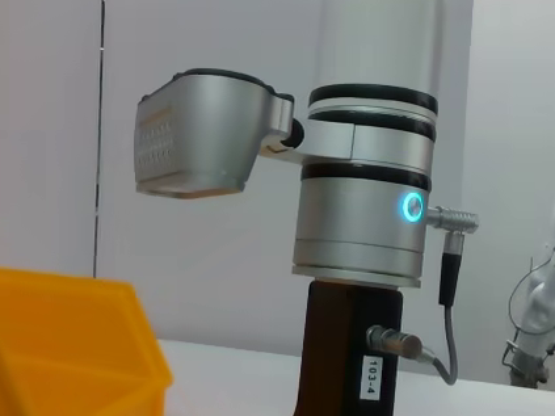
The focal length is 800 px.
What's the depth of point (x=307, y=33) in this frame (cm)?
83.4 cm.
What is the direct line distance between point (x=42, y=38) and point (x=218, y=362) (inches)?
14.4 in.
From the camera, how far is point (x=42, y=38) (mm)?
779 mm.
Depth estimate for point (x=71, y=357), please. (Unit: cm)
54.3 cm.
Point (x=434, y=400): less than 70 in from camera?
Yes.
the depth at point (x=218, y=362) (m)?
0.801 m.
